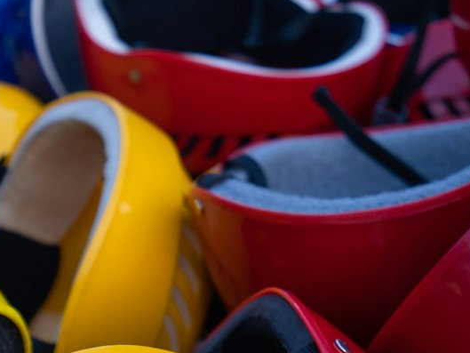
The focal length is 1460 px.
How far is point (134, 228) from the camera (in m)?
0.876
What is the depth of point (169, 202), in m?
0.904
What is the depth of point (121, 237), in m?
0.869
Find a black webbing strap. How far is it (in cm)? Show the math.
Location: (365, 140)
Endpoints: (314, 92), (424, 183)
Apparent span = sqrt((424 - 314)**2 + (183 - 92)**2) = 143 px
Physical span ~ 8.9 cm
Distance from the camera = focal length * physical span / apparent span = 1460 * 8.9 / 143 = 90.9 cm
